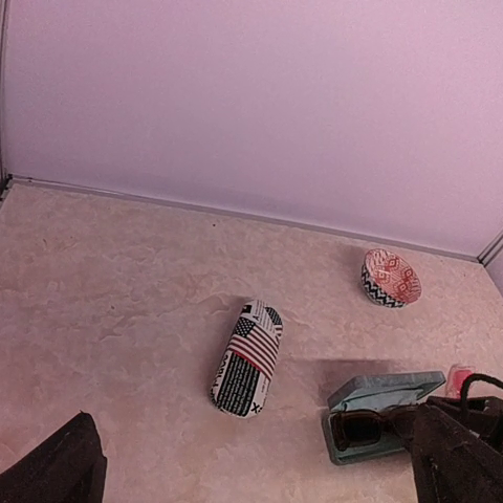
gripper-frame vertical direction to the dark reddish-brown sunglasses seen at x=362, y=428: Down.
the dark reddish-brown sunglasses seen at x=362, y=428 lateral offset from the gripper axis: 5in to the right.
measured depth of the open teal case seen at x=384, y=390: 15in.
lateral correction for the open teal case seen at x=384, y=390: Right.
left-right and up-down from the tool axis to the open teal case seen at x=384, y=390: 6in to the right; 9in down.
